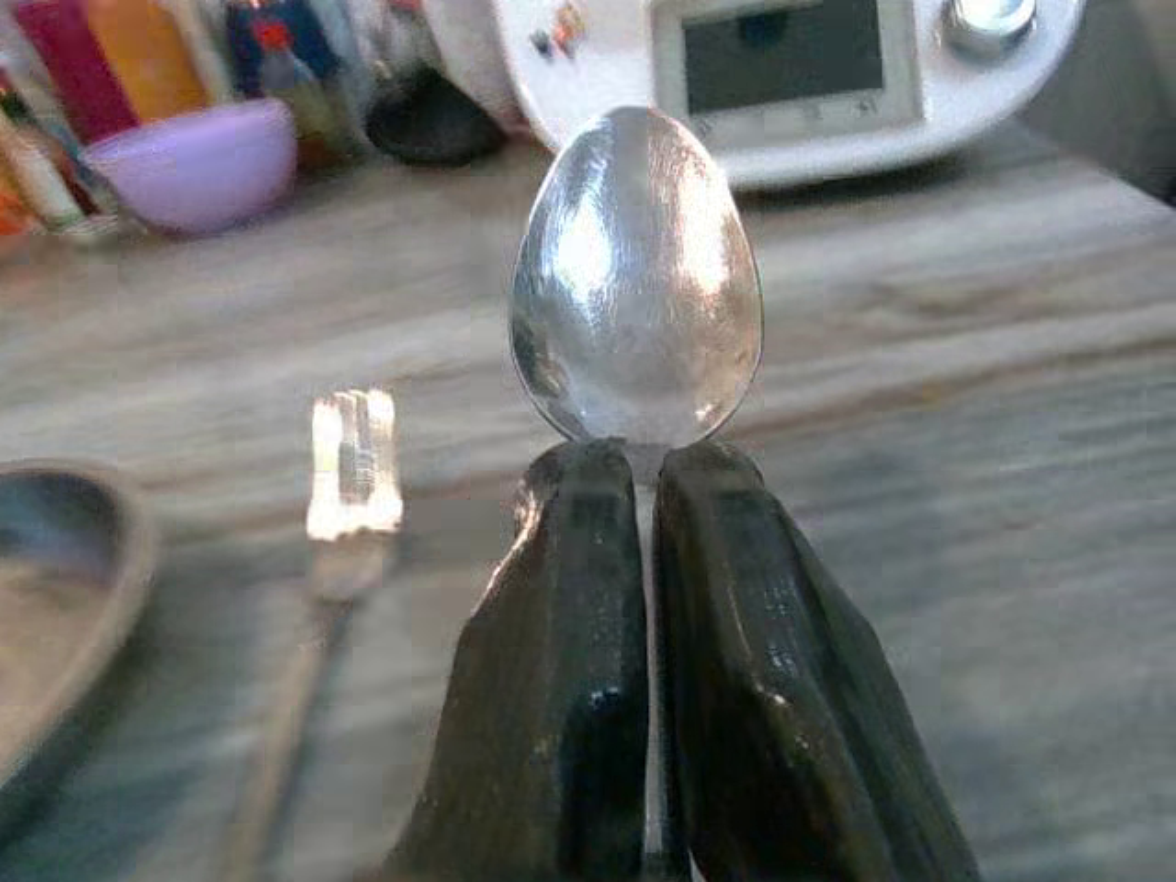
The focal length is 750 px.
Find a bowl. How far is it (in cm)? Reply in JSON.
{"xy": [243, 175], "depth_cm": 50.0}
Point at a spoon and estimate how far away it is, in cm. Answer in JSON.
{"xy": [634, 294], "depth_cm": 11.9}
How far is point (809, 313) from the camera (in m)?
0.264
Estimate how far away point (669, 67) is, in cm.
35.3
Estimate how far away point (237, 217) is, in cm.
51.9
